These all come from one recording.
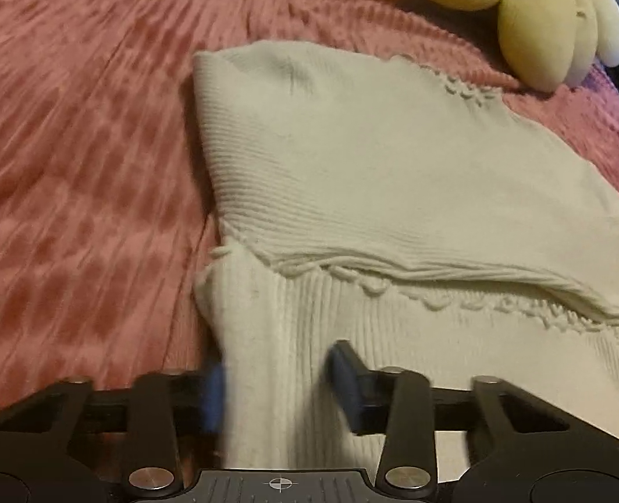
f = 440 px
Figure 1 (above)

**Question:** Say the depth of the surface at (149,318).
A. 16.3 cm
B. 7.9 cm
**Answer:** A. 16.3 cm

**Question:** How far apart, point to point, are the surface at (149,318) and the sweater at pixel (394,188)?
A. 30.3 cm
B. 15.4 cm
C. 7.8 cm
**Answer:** B. 15.4 cm

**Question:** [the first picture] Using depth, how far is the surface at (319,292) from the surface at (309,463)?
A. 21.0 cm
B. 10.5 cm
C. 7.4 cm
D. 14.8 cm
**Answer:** C. 7.4 cm

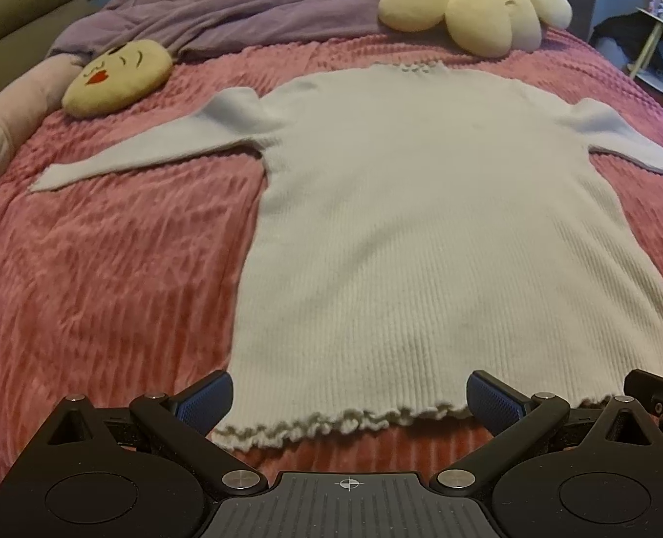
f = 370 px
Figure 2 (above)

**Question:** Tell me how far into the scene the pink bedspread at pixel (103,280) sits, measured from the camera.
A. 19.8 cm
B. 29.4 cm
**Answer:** B. 29.4 cm

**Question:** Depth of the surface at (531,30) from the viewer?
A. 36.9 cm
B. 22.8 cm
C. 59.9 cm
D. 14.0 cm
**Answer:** C. 59.9 cm

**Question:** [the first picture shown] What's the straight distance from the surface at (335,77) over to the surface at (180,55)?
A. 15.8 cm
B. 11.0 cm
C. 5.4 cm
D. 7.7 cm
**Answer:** B. 11.0 cm

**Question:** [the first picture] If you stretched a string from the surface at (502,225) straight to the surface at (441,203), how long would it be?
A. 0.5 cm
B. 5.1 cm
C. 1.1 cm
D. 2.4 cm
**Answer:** B. 5.1 cm

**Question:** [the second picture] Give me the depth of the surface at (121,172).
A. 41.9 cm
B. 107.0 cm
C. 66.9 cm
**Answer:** A. 41.9 cm

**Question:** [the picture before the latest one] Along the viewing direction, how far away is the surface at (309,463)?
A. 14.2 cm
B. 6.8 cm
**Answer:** A. 14.2 cm

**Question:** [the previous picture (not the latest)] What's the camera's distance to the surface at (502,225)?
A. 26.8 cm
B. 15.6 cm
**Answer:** A. 26.8 cm

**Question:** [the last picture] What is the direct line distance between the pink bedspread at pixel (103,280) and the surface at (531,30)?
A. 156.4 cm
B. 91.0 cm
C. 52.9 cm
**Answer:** B. 91.0 cm

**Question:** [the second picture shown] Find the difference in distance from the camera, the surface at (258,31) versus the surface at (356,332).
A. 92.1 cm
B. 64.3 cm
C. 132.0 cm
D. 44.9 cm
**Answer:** D. 44.9 cm

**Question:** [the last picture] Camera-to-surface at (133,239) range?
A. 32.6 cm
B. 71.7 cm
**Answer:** A. 32.6 cm

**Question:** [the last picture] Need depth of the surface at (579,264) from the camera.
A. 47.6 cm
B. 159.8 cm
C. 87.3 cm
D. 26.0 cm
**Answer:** D. 26.0 cm

